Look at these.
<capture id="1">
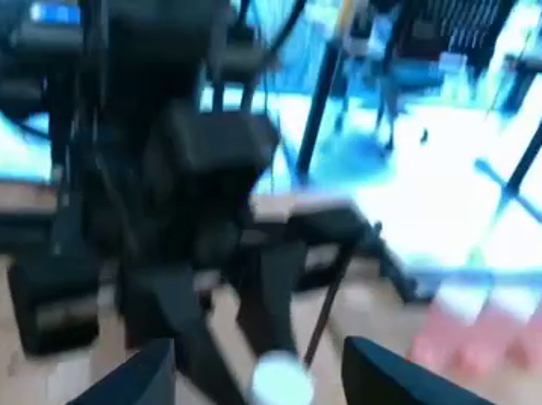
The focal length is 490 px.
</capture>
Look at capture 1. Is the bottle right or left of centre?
Right
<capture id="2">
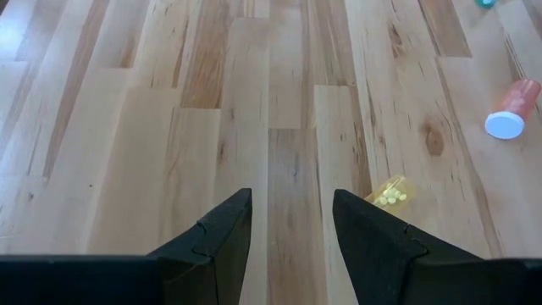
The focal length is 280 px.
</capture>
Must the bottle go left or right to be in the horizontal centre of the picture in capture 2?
Left
